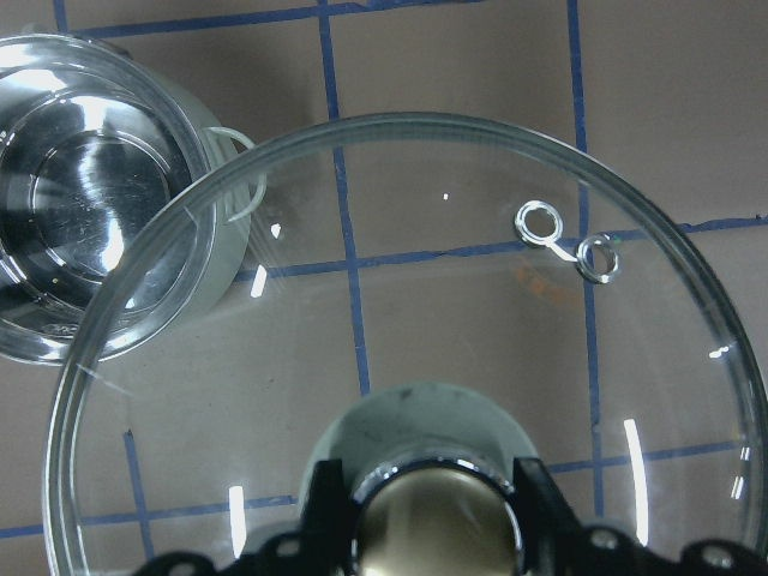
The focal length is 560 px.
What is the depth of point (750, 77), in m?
0.544
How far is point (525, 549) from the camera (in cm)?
13.8
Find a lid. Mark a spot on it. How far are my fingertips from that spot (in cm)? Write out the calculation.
Where the fingertips would meet: pixel (427, 489), depth ≈ 16.0 cm
Lid: pixel (460, 251), depth ≈ 55.5 cm
Ahead = object depth - fingertip depth = 55.5 - 16.0 = 39.5 cm
Right of the fingertips ≈ 6.1 cm
Down from the fingertips ≈ -9.4 cm
Distance = √(ahead² + right² + down²) = √(39.5² + 6.1² + (-9.4)²) = 41.1 cm
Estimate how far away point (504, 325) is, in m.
0.567
